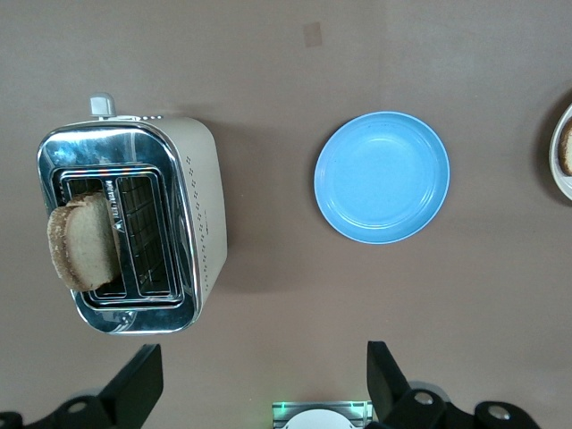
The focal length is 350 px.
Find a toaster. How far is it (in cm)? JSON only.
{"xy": [154, 164], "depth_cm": 34.8}
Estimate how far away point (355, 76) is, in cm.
48.9
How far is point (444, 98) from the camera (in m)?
0.50
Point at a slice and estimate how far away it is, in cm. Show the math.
Position in the image: (80, 234)
Edge pixels: (73, 198), (90, 289)
Span in pixels = √((90 − 73)² + (289 − 198)²) = 93 px
Actual span ≈ 9.7 cm
Depth = focal length × actual span / span in pixels = 350 × 9.7 / 93 = 36.5 cm
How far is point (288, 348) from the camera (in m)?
0.63
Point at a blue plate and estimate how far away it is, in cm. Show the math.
Position in the image: (382, 169)
Edge pixels: (315, 177), (449, 177)
Span in pixels = 449 − 315 = 134 px
Actual span ≈ 19.8 cm
Depth = focal length × actual span / span in pixels = 350 × 19.8 / 134 = 51.7 cm
